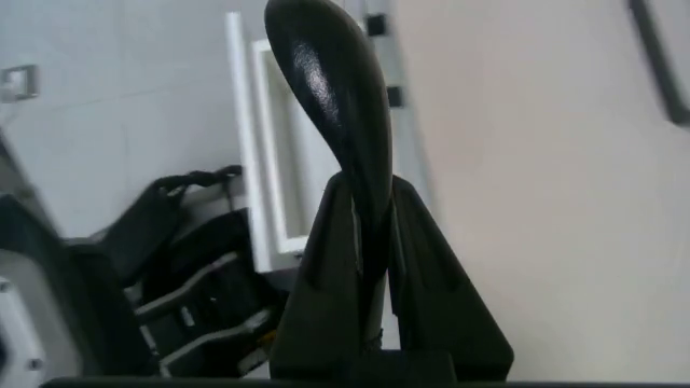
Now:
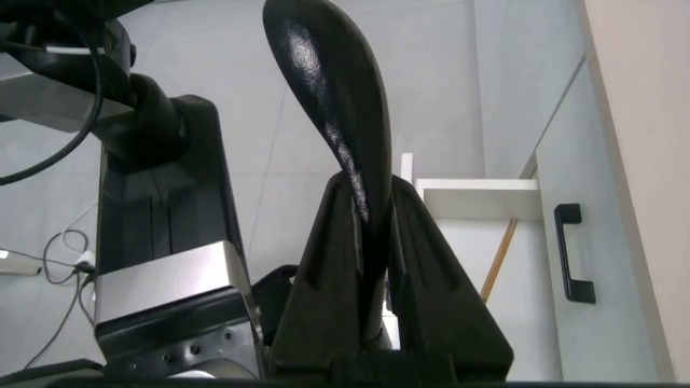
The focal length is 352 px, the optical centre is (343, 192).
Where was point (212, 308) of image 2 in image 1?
out of view
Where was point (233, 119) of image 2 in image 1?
[57, 35]
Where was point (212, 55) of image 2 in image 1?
out of view
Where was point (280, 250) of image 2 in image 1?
[158, 173]
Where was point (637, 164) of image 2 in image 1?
out of view
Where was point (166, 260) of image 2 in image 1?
out of view
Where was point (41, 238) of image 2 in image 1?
out of view
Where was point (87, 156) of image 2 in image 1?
out of view
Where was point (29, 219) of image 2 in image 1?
out of view
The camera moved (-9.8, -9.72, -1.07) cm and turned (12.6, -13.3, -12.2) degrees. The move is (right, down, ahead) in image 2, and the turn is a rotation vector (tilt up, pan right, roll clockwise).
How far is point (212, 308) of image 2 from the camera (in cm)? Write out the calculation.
Match in image 1: out of view, so can't triangulate
Depth by eye ~ 32.3 cm
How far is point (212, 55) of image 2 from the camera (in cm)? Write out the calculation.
Match in image 1: out of view, so can't triangulate
Depth by eye ~ 170.8 cm
